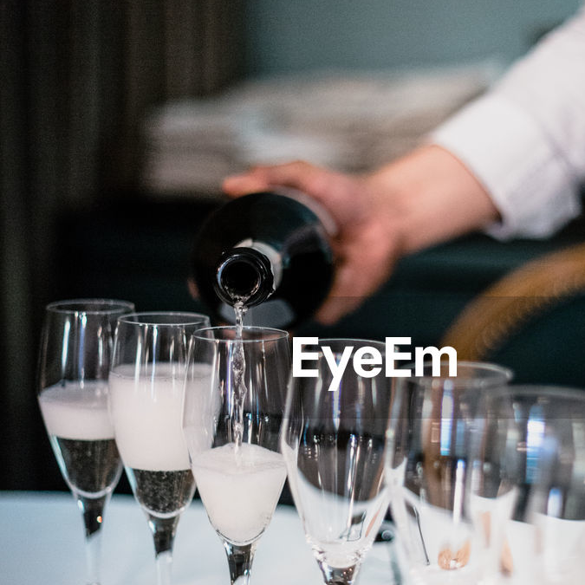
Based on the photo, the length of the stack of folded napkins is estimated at 0.47 m.
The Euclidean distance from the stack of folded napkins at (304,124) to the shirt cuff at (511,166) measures 1.16 m.
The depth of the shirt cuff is 1.22 m.
